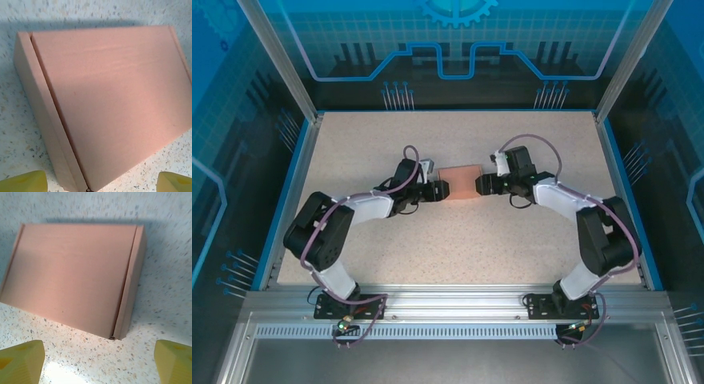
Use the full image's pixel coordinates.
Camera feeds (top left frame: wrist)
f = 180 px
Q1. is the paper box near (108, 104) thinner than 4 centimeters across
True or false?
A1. False

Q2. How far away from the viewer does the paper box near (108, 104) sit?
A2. 0.125 meters

